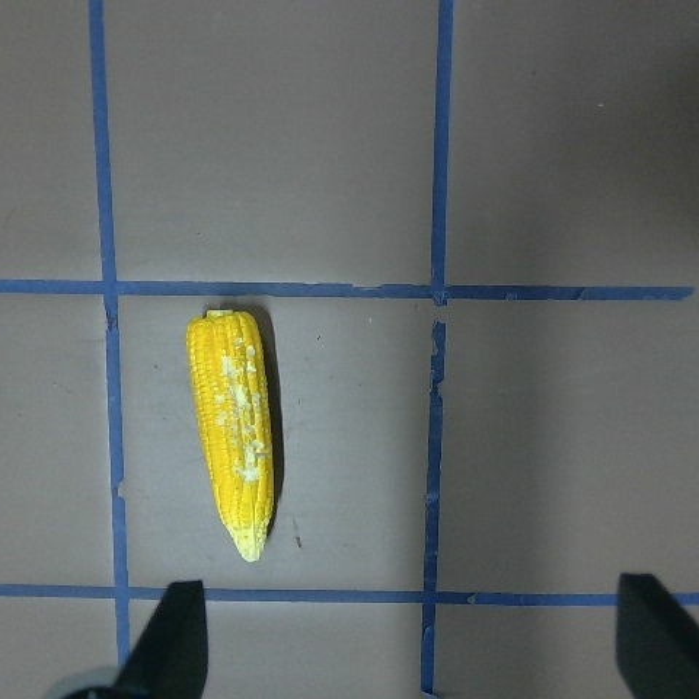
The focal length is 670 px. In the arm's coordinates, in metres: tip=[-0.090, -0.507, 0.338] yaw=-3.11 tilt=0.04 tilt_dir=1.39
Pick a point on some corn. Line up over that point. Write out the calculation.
Corn: pixel (224, 345)
Going straight down, the gripper lands at: (374, 361)
Offset right in the image ≈ -0.104 m
Offset up in the image ≈ 0.017 m
Image right, in the arm's axes = (cos(yaw), sin(yaw)) = (cos(-3.11), sin(-3.11)) = (-1.000, -0.032)
Image up, in the arm's axes = (-sin(yaw), cos(yaw)) = (0.032, -1.000)
Move = offset right * image right + offset up * image up = -0.104 * (-1.000, -0.032) + 0.017 * (0.032, -1.000) = (0.105, -0.014) m
New position = tip + move = (-0.090, -0.507) + (0.105, -0.014) = (0.015, -0.521) m
Distance to move = sqrt(0.105^2 + (-0.014)^2) = 0.106 m
Lined up to begin with (within 0.02 m)? 0.106 >= 0.02, so no
